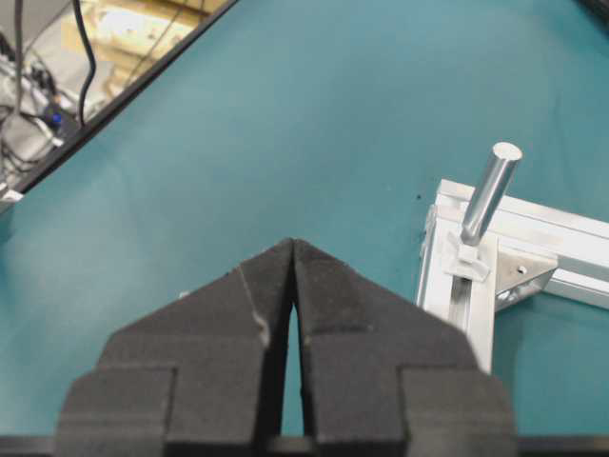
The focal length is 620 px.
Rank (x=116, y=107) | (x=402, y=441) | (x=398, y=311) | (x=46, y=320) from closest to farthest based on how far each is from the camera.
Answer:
(x=402, y=441), (x=398, y=311), (x=46, y=320), (x=116, y=107)

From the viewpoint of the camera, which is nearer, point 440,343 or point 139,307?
point 440,343

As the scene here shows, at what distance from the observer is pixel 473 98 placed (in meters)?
0.419

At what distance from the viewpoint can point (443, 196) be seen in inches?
12.16

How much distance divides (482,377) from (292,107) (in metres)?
0.324

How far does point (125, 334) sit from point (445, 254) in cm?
21.4

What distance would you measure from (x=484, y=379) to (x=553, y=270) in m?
0.230

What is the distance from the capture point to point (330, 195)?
13.22 inches

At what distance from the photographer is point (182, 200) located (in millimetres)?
319

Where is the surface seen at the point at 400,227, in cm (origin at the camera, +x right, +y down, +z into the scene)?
(5.3, -0.5, 32.7)

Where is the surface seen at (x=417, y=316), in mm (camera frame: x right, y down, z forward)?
(18, 12, 93)

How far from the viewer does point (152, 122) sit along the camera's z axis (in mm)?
357

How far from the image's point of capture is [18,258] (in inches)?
11.04

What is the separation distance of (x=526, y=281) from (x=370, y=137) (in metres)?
0.139

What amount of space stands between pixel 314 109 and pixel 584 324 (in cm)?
19.7

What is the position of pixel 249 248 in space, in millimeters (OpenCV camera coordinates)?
(-25, 6, 303)

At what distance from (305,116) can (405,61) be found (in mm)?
105

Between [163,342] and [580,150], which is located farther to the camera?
[580,150]

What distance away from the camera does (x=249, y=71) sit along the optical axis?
1.329 ft

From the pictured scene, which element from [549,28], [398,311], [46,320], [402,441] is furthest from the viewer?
[549,28]

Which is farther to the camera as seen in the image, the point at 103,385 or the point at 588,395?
the point at 588,395

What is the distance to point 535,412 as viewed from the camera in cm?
26.5

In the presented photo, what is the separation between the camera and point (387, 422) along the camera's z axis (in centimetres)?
7.1
